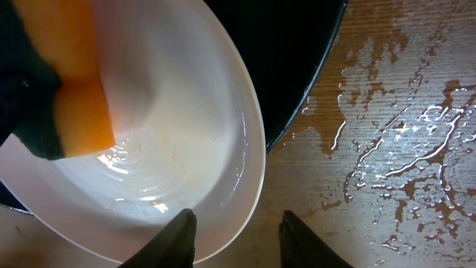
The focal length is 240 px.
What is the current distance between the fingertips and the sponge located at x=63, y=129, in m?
0.100 m

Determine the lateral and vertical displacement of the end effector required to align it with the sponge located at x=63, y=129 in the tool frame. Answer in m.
Left by 0.089 m; up by 0.022 m

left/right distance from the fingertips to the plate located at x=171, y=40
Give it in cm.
Left by 3.2 cm

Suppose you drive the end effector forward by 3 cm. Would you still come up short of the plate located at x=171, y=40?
Yes

